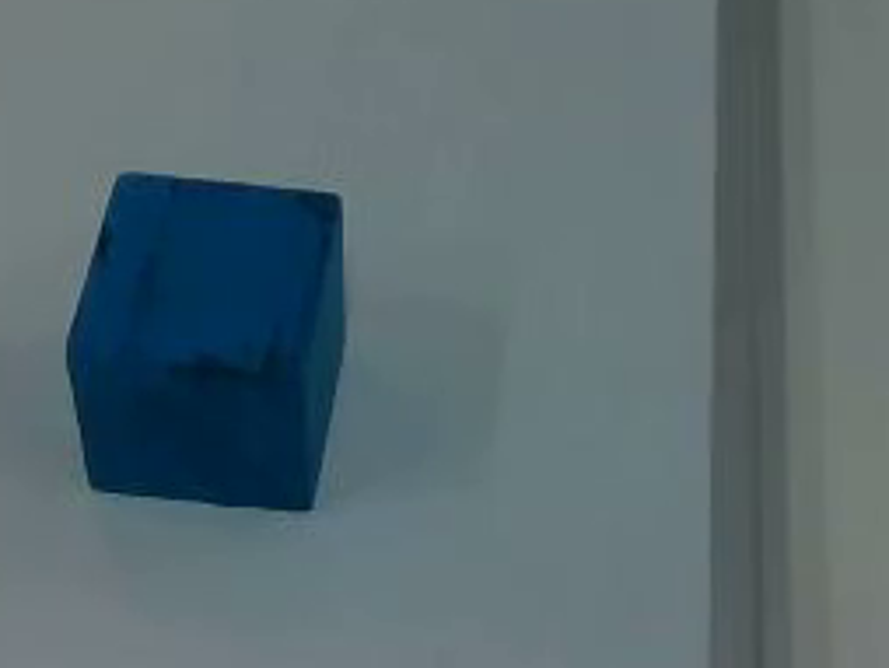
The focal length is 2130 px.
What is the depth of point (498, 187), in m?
0.522
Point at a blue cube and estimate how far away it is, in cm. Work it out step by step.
Location: (211, 320)
Edge pixels: (191, 498), (221, 182)
Span in the image = √((221 − 191)² + (498 − 182)²) = 317 px
True span ≈ 6.8 cm
Distance = focal length × true span / span in the image = 2130 × 6.8 / 317 = 45.7 cm
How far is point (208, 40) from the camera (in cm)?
55.7
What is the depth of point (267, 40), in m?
0.557
